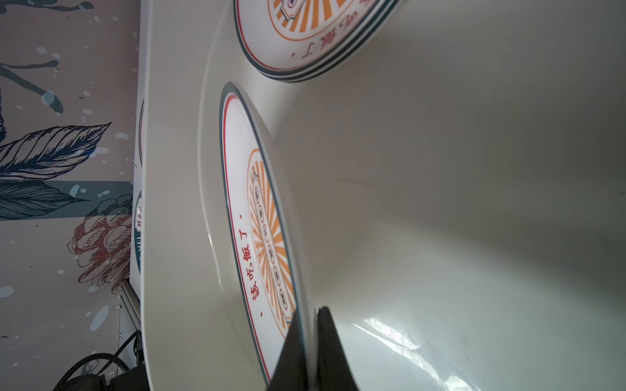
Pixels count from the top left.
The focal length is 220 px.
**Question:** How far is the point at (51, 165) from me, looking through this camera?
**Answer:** ~0.49 metres

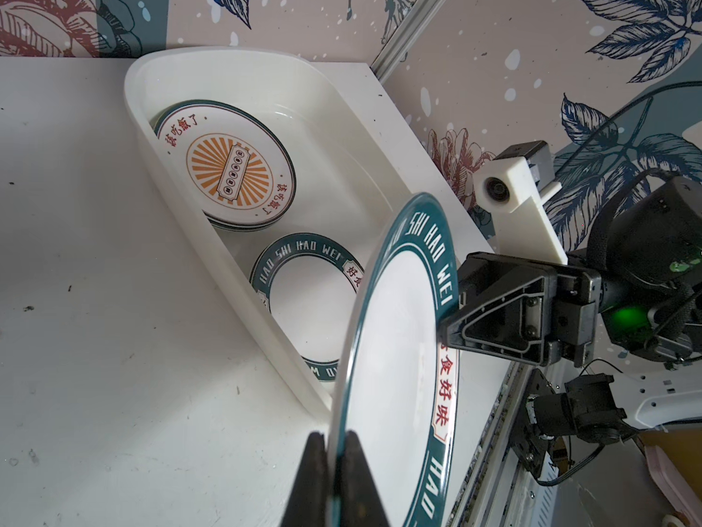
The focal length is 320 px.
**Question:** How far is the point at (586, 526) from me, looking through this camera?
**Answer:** ~0.58 metres

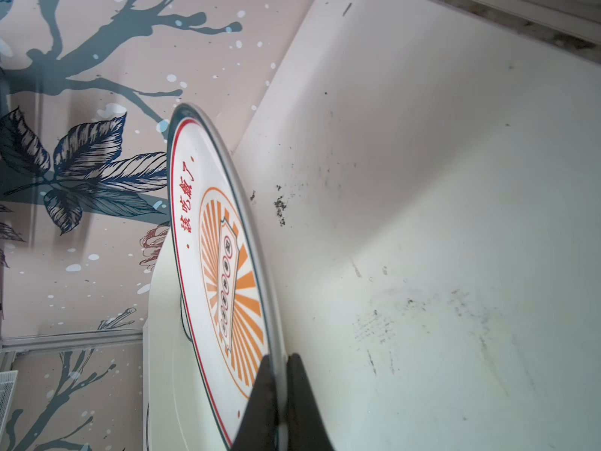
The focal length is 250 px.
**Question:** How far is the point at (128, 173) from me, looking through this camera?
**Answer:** ~0.50 metres

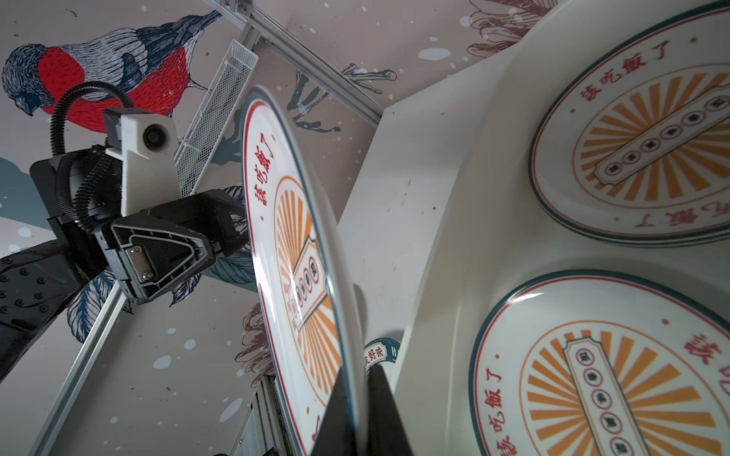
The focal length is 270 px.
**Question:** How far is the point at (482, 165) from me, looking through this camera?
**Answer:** ~0.27 metres

